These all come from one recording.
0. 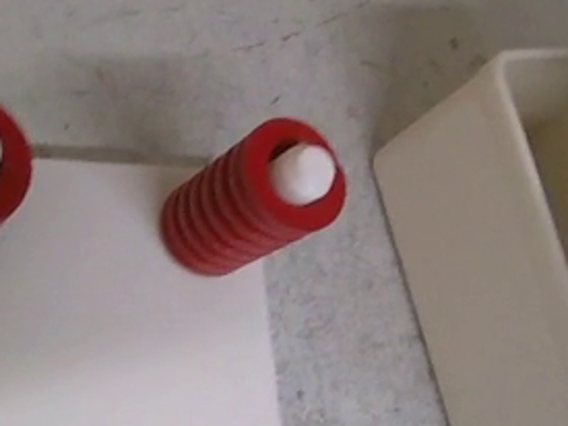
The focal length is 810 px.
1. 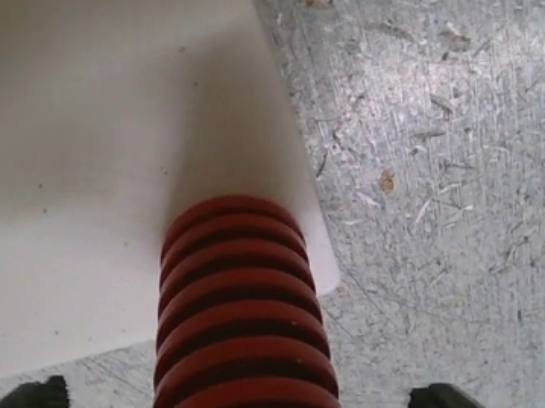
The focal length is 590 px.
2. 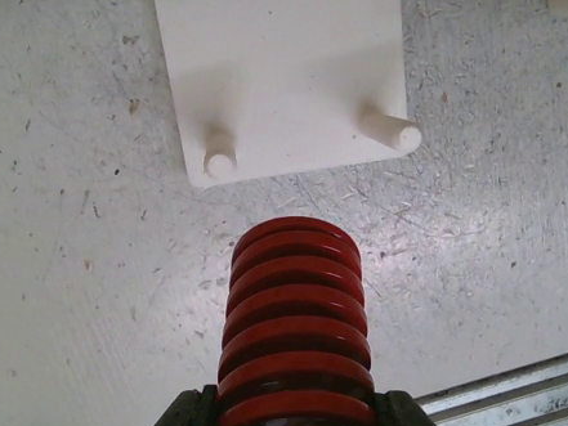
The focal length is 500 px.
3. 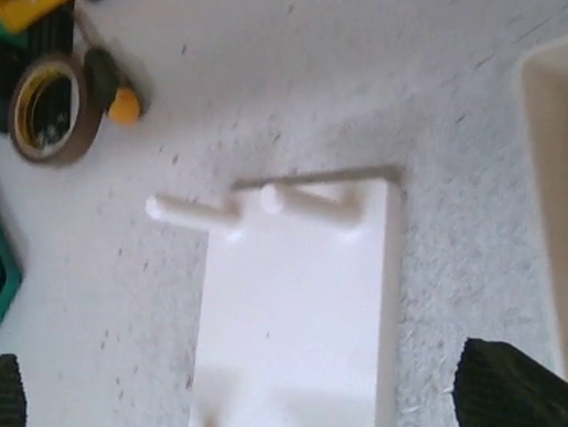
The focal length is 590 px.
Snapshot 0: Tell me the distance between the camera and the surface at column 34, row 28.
24.5 cm
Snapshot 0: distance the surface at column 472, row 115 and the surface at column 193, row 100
8.9 cm
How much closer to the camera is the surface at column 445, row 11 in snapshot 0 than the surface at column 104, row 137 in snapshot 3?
12.9 cm
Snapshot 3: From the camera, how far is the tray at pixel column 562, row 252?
19.1 cm
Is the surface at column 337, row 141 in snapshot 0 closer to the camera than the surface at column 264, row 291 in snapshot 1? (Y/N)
N
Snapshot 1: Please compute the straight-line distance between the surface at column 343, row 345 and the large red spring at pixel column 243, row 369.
8.2 cm
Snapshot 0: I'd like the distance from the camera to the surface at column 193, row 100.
26.9 cm
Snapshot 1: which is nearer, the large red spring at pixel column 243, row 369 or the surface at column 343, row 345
the large red spring at pixel column 243, row 369
